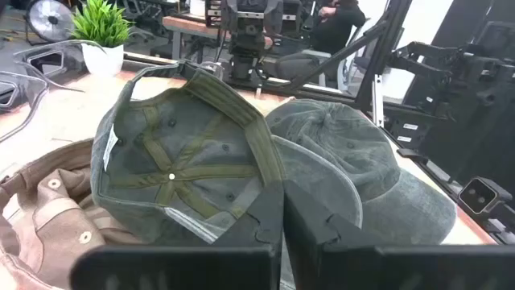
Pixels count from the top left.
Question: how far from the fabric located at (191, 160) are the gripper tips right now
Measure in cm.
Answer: Approx. 21.1 cm.

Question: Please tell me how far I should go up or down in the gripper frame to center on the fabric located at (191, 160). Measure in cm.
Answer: 6.2 cm down.

